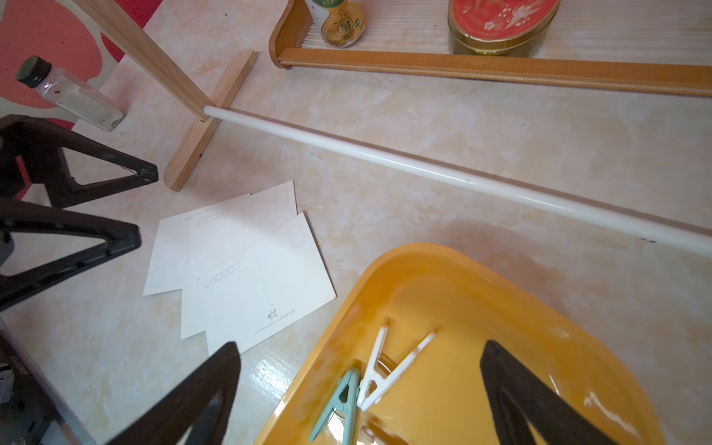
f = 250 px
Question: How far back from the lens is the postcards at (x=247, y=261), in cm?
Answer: Roughly 27.7 centimetres.

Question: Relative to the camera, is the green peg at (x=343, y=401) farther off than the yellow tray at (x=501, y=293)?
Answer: yes

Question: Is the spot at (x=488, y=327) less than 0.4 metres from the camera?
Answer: yes

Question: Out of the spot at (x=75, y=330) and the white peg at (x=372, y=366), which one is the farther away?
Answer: The spot at (x=75, y=330).

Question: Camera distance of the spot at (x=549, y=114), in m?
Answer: That's 0.240 metres.

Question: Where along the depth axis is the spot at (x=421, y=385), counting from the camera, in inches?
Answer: 7.6 inches.

